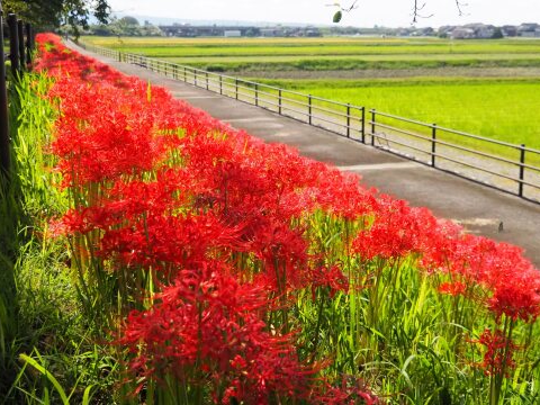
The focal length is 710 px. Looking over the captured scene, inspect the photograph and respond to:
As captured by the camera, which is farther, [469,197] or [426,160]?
[426,160]

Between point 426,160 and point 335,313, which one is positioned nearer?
point 335,313

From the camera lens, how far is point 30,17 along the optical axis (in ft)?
86.5

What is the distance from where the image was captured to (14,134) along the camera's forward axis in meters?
6.66

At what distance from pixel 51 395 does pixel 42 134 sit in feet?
13.4

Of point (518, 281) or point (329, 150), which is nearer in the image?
point (518, 281)

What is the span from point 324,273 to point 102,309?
960 millimetres

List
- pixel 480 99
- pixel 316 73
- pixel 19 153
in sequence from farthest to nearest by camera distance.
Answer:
pixel 316 73 > pixel 480 99 > pixel 19 153

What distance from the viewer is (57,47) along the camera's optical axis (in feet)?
82.5

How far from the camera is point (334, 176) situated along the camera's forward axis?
4.69m

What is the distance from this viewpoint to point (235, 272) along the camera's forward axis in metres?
2.58

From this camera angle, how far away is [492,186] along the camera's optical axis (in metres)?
13.9

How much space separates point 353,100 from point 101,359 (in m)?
40.7

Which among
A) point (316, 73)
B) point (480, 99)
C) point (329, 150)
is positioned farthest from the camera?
point (316, 73)

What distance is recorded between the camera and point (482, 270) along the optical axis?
12.1ft

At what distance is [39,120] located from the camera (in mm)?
6662

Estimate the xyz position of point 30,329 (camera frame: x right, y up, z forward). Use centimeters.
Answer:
(-98, -52, 291)

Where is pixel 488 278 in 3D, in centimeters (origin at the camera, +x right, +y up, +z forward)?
(109, -38, 356)

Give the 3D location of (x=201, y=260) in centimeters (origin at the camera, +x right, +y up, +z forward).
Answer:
(-20, -17, 213)

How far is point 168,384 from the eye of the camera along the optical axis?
1858mm

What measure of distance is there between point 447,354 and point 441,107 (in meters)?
39.0

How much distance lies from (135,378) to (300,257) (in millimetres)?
645

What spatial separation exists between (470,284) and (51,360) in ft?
7.56
